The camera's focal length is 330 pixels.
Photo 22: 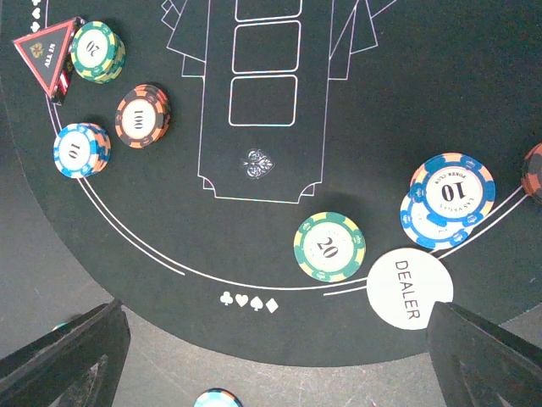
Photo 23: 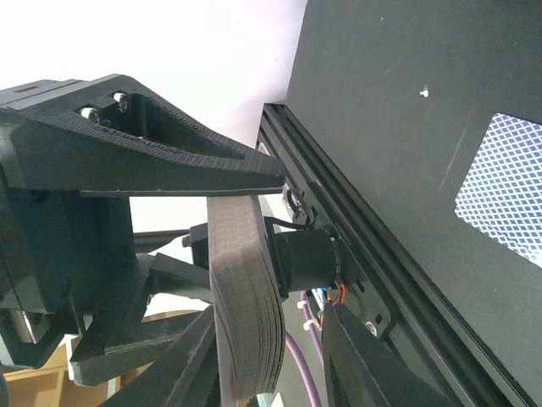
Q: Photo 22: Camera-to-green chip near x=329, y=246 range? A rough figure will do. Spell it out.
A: one hundred eighty-seven millimetres
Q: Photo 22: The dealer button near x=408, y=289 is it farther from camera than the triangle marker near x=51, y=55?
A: no
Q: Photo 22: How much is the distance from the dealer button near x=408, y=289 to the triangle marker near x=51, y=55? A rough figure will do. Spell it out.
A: three hundred eight millimetres
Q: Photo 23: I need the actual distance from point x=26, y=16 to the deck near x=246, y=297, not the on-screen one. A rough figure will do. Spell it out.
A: five hundred nine millimetres
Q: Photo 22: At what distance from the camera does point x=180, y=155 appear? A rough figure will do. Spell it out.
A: two hundred thirty-seven millimetres
